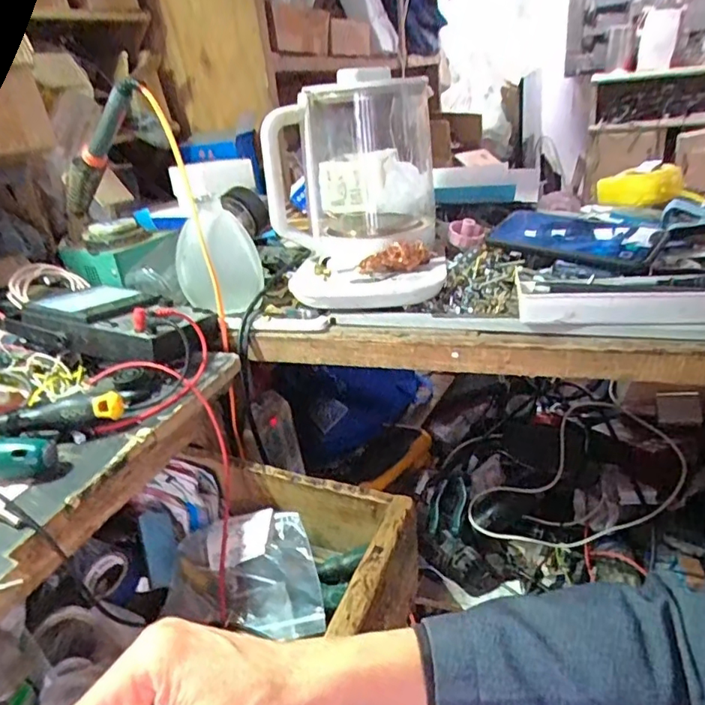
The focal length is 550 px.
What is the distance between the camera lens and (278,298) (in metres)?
0.658

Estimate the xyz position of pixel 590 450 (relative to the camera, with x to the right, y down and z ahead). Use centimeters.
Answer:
(32.7, 13.4, 75.6)

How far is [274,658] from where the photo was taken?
302 millimetres

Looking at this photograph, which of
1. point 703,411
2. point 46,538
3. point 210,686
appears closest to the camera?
point 210,686

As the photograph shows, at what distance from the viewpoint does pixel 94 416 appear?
45.1cm

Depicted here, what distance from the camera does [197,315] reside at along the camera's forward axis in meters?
0.584

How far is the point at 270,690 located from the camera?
28.4cm

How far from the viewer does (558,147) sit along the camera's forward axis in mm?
2341

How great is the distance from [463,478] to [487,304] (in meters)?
0.370

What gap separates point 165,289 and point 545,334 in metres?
0.401

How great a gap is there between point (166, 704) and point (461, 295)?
419 millimetres

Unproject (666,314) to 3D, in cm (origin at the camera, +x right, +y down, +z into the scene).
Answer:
(26.2, -3.2, 45.9)

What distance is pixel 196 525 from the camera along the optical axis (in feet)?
1.793

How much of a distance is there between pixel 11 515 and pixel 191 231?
0.325m

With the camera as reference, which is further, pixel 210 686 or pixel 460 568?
pixel 460 568

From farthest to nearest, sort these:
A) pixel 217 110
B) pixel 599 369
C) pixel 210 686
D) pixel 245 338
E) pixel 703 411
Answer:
pixel 217 110 → pixel 703 411 → pixel 245 338 → pixel 599 369 → pixel 210 686

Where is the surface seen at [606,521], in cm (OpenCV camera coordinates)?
(32.3, 21.5, 70.0)

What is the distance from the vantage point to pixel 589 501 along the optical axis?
74.6cm

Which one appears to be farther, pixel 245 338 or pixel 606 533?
pixel 606 533

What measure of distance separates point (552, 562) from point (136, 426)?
56.5 centimetres

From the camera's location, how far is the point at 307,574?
1.553 ft

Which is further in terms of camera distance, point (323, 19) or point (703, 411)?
point (323, 19)

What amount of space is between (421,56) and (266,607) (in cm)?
146.5
